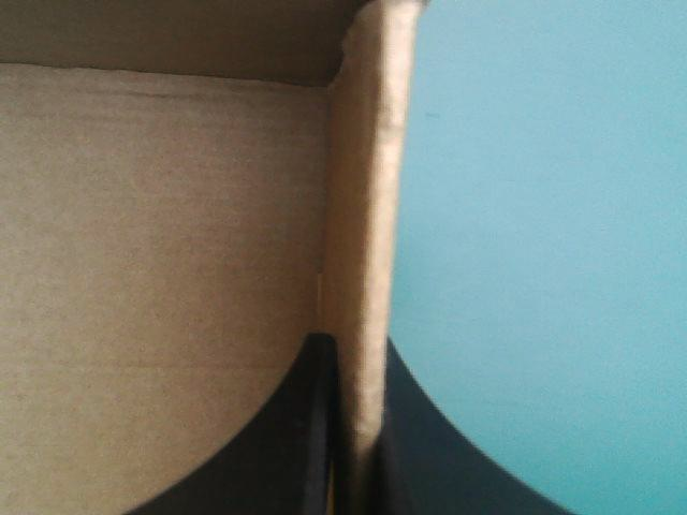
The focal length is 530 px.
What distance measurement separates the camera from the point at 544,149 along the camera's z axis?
0.198m

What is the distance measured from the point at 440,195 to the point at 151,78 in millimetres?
105

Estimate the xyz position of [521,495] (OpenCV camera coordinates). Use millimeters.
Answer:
(21, 31, 64)

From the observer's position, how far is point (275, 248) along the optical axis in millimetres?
173

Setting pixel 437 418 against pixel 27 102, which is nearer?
pixel 437 418

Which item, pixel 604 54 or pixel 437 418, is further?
pixel 604 54

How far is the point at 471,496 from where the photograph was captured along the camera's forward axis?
0.207ft

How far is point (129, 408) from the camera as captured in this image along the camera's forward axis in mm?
179

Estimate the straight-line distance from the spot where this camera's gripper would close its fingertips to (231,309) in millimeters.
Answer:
66

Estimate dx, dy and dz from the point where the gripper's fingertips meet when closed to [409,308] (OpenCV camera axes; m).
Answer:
(0.024, -0.004, 0.075)

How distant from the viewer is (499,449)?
0.208 metres

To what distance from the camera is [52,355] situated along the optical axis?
0.176 metres

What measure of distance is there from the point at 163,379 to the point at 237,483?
12.3 cm

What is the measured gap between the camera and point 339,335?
109 mm

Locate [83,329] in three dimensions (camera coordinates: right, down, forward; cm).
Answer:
(-8.5, 3.2, 17.5)

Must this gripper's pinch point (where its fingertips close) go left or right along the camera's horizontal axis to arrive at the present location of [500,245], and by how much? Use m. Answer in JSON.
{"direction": "right", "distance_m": 0.058}

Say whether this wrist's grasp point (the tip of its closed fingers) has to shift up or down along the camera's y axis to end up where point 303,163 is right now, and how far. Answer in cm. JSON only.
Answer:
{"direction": "up", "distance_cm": 5.4}

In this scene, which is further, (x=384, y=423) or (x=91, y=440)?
(x=91, y=440)

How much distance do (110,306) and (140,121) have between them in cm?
6.1

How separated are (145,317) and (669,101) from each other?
20.6 cm

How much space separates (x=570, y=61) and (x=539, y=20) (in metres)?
0.019

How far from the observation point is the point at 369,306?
0.279 feet

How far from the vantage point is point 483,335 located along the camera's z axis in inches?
7.96

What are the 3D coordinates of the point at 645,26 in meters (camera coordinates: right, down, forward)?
(0.112, -0.077, 0.198)

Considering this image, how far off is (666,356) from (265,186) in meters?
0.174
